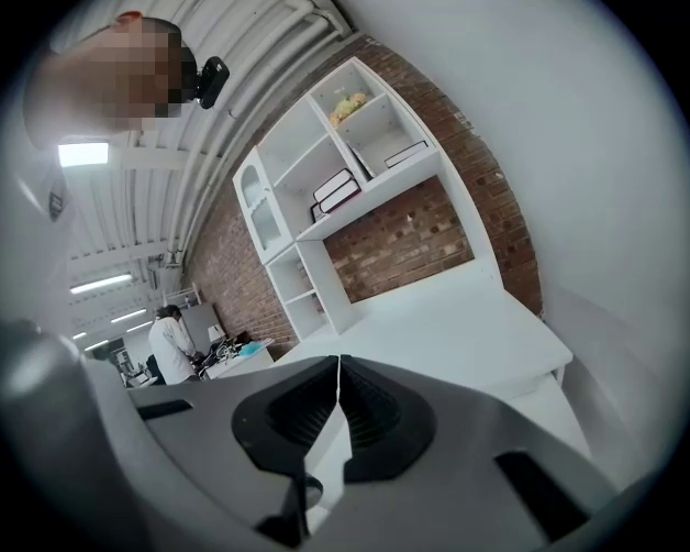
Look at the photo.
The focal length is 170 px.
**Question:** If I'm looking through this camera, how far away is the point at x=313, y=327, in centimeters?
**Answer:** 101.4 centimeters.

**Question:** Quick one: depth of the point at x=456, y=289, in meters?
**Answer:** 0.642 meters.

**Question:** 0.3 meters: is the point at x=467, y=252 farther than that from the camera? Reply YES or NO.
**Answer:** YES.

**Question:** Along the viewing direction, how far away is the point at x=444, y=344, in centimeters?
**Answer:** 37.2 centimeters.

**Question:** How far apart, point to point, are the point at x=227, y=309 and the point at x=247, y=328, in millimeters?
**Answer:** 489 millimeters.

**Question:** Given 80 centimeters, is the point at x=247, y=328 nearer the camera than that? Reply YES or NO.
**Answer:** NO.

